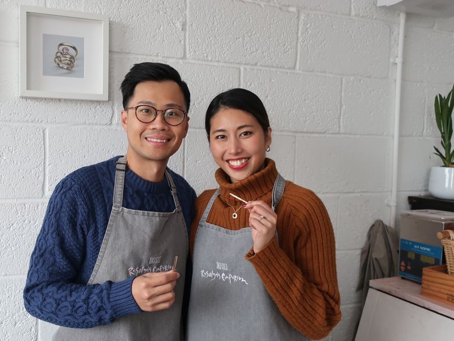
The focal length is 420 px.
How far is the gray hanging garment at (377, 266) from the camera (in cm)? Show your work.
Endpoints: (373, 222), (363, 302)
Actual span ≈ 36.6 cm
Span in pixels = sqrt((373 - 363)^2 + (302 - 222)^2) = 81 px
Distance = focal length * actual span / span in pixels = 420 * 36.6 / 81 = 189.8 cm
